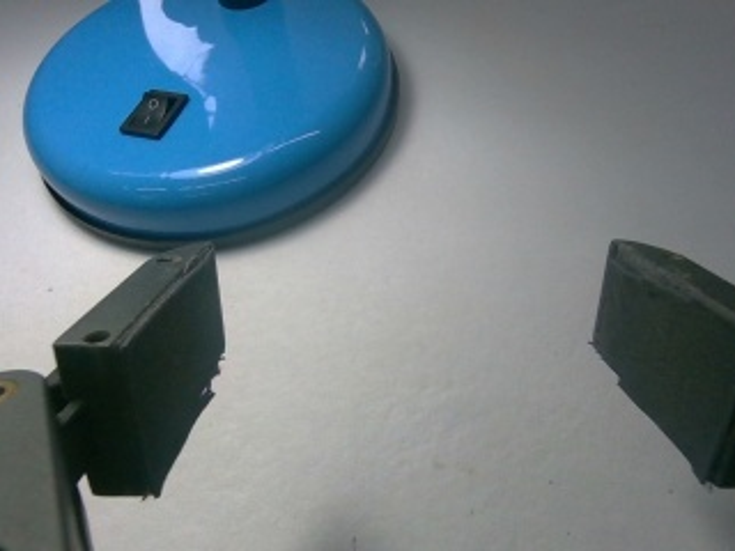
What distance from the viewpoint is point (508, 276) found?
154 mm

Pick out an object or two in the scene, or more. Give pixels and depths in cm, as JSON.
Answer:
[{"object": "white worktop", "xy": [439, 345], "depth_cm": 14.3}]

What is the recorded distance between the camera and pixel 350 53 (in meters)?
0.18

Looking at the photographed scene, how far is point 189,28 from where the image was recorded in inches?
7.55

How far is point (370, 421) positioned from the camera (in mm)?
134

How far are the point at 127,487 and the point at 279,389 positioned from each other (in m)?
0.07

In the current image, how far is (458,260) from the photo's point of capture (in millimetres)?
158

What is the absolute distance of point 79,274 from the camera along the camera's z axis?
0.17m

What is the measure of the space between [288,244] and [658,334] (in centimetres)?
11.5

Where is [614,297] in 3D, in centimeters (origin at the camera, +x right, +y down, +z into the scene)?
(4.4, 0.4, 8.8)

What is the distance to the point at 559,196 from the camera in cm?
16.9

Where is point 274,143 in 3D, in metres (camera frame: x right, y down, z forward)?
(-0.030, -0.042, 0.160)

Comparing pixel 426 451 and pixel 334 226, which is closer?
pixel 426 451

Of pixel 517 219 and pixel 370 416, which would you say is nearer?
pixel 370 416

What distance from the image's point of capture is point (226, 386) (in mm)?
142

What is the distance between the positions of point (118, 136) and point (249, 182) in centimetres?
4.9

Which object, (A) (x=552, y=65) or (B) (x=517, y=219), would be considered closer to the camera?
(B) (x=517, y=219)

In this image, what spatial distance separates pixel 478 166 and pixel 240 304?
0.10 metres
